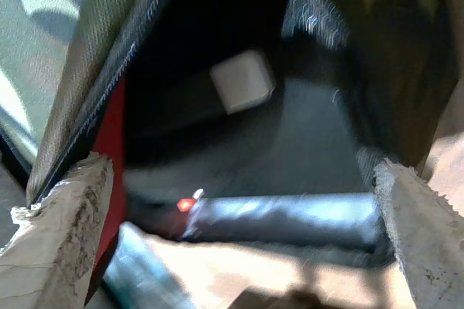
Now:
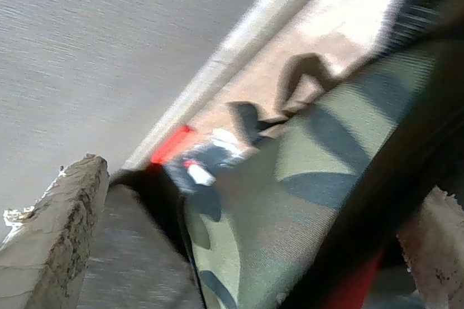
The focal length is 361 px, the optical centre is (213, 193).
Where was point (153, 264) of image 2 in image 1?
out of view
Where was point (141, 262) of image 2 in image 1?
out of view
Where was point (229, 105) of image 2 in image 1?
out of view
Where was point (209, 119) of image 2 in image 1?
out of view
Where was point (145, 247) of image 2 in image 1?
out of view
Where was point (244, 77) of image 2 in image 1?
out of view
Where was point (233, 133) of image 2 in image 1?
out of view
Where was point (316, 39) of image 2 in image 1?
out of view
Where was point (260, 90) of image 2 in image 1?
out of view
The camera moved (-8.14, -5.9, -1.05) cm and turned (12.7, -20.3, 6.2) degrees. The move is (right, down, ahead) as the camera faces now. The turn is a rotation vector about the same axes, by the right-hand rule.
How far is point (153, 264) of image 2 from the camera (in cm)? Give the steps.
Match in image 1: out of view, so can't triangulate
Estimated depth ~ 66.7 cm
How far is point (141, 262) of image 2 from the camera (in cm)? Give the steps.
Match in image 1: out of view, so can't triangulate
Estimated depth ~ 66.0 cm
